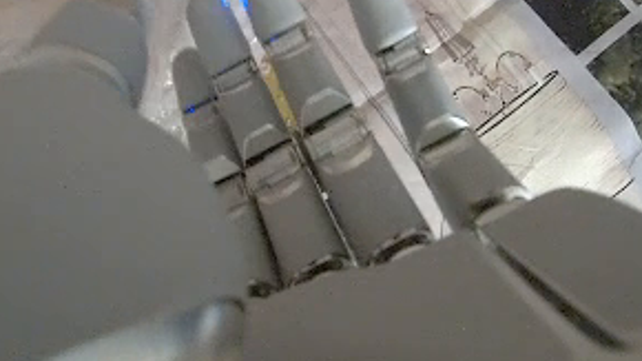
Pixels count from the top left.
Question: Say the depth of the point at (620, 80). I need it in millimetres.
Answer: 450 mm

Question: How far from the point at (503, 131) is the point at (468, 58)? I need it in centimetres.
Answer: 6.4 cm

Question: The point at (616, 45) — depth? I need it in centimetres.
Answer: 45.7 cm

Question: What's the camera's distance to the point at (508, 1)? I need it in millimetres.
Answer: 452 mm

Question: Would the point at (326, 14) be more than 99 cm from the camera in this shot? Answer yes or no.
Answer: No

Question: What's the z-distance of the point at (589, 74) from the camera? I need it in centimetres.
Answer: 44.7 cm

